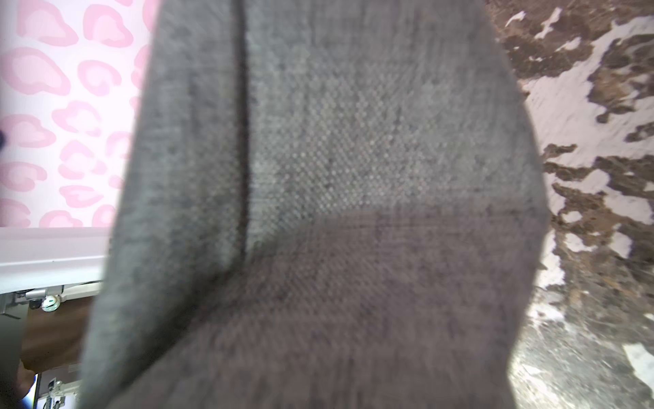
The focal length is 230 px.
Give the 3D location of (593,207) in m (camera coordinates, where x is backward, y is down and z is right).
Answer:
(-0.155, 0.001, 0.182)

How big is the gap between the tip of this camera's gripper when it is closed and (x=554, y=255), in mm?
182

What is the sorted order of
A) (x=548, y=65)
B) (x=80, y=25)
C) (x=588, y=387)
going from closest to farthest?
(x=588, y=387)
(x=548, y=65)
(x=80, y=25)

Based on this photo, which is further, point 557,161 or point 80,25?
point 80,25

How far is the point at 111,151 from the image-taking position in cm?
47.6

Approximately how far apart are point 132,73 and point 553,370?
688 mm

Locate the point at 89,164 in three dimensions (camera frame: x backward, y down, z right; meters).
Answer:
(-0.467, -0.077, -0.481)

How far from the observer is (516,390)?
6.93 inches

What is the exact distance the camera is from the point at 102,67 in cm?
41.0

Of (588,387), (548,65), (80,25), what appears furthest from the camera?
(80,25)

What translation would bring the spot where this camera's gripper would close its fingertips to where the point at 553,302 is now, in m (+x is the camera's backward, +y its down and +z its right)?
(-0.070, 0.015, 0.165)

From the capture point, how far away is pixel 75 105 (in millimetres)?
414

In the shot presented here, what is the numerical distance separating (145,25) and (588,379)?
0.697 meters

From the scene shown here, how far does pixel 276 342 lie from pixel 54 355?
135.0cm

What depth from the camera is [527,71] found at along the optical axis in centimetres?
18.3

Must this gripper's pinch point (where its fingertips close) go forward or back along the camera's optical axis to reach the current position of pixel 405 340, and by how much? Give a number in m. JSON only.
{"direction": "back", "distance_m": 0.048}

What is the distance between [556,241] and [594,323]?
52mm

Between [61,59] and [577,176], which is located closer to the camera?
[577,176]

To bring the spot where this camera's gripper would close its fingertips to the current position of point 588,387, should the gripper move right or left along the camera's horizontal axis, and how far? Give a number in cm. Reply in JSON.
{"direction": "right", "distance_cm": 17.5}

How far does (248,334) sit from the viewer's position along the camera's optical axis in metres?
0.065

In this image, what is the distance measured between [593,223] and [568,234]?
0.014m

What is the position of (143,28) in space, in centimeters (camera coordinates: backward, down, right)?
(-41.3, -29.8, -32.7)

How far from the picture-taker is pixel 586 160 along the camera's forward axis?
0.518ft

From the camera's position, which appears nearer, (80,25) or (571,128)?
(571,128)

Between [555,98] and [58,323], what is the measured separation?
1.429 meters

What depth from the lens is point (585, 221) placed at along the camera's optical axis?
15.7 centimetres

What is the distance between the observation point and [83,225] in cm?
51.1
